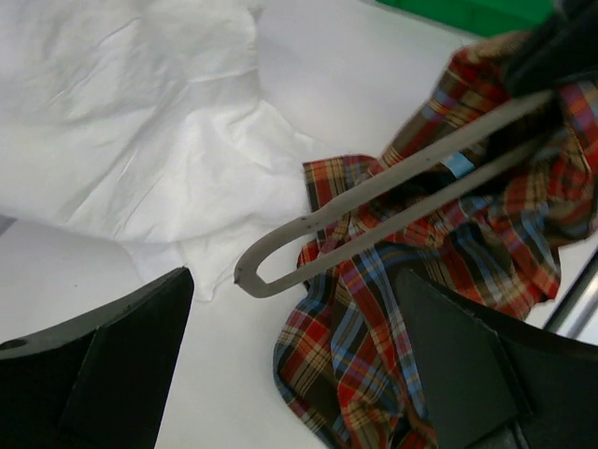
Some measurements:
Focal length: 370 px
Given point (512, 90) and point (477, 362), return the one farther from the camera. point (512, 90)
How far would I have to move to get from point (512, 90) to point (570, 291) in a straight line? 359 millimetres
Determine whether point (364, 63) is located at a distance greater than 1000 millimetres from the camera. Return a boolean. false
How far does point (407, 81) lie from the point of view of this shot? 554 millimetres
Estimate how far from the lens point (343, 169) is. 463 millimetres
